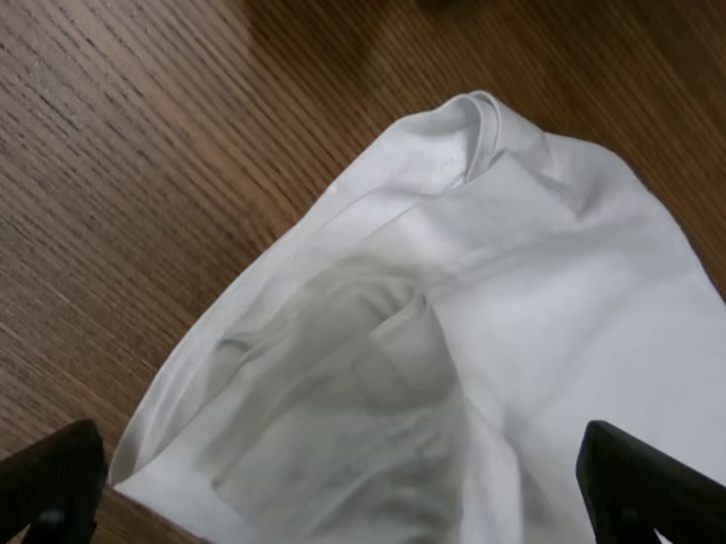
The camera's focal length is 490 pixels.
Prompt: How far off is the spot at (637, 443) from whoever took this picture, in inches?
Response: 3 inches

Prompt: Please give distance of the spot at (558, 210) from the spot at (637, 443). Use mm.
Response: 86 millimetres

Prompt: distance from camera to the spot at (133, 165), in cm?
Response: 12 centimetres

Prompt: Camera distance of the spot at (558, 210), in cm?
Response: 15 centimetres

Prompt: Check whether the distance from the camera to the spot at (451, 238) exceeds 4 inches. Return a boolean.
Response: True

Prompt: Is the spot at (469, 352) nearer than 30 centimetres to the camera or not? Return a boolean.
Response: True

